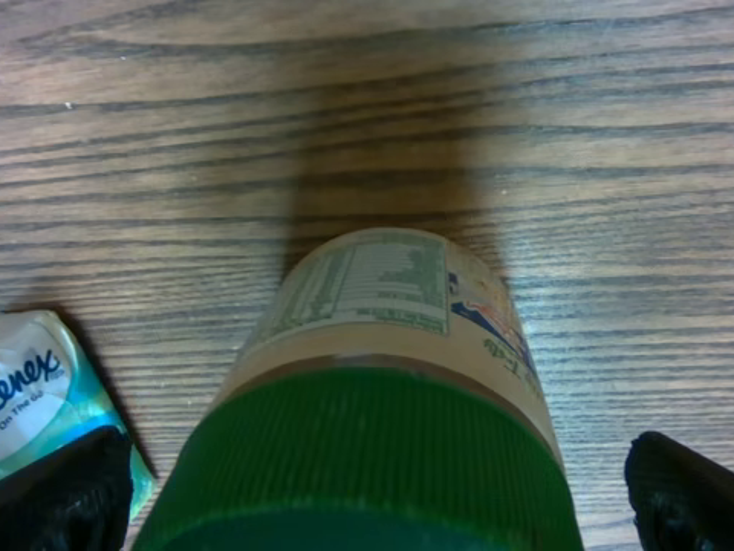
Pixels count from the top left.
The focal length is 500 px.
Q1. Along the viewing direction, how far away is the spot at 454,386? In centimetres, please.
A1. Around 7.0 centimetres.

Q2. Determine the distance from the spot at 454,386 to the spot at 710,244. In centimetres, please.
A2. I'd say 9.3 centimetres.

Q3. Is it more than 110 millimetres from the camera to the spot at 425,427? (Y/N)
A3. N

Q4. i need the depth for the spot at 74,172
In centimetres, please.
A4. It's roughly 13.0 centimetres from the lens.

